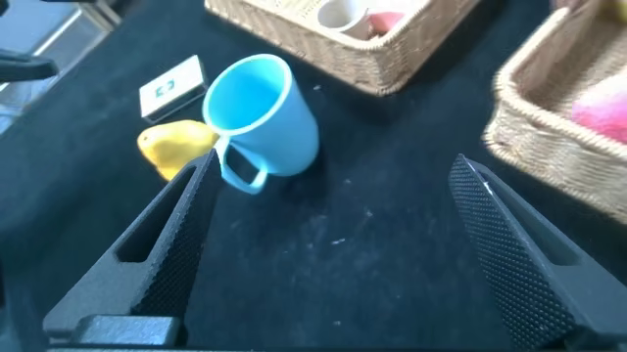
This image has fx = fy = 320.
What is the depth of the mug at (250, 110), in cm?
28.5
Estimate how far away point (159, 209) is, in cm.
9.5
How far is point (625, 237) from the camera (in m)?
0.210
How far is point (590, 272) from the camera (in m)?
0.076
